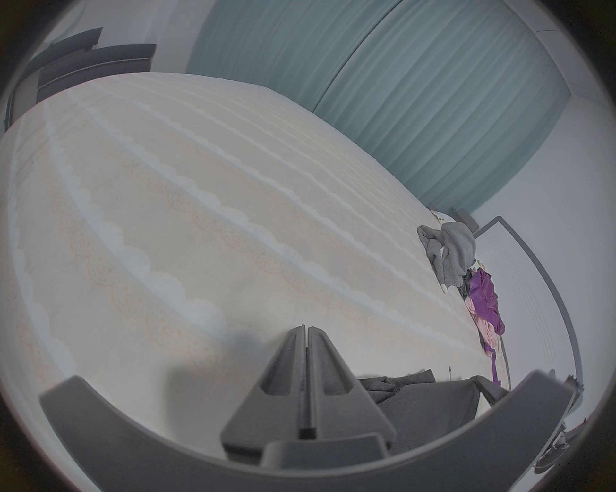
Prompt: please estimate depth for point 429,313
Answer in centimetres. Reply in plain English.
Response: In camera coordinates, point 429,313 has a depth of 21.7 centimetres.

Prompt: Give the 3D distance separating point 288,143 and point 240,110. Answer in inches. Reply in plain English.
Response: The distance separating point 288,143 and point 240,110 is roughly 6.2 inches.

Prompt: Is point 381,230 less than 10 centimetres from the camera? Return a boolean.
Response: False

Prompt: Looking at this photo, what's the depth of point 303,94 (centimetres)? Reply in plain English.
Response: Along the camera's viewing axis, point 303,94 is 107.1 centimetres out.

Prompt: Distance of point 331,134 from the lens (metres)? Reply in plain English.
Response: The camera sees point 331,134 at a depth of 0.669 metres.

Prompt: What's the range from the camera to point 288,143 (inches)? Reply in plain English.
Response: Point 288,143 lies at roughly 11.8 inches from the camera.

